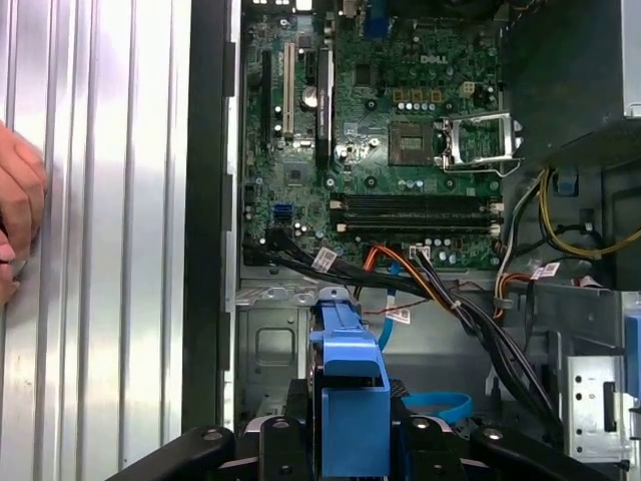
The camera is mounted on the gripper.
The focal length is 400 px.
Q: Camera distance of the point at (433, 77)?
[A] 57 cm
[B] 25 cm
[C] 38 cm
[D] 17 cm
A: C
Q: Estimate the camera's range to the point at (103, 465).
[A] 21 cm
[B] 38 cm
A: B
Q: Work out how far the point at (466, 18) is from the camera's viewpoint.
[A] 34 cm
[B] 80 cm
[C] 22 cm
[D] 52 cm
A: A
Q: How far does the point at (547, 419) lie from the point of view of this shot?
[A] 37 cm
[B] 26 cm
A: B
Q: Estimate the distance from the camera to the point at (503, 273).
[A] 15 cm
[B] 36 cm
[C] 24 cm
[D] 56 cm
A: B
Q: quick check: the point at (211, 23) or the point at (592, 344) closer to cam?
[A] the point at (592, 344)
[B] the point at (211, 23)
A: B
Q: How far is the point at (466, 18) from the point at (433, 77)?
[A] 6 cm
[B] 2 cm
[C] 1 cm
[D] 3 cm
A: A
